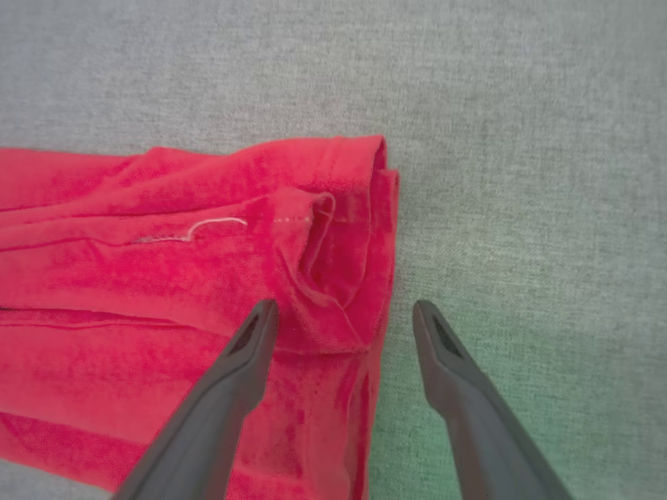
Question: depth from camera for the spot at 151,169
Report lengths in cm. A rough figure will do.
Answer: 13 centimeters

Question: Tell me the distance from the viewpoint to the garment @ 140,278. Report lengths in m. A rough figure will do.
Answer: 0.13 meters

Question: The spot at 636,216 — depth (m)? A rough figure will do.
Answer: 0.11 meters

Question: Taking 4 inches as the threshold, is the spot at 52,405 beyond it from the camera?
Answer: yep

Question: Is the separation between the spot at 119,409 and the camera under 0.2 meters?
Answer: yep

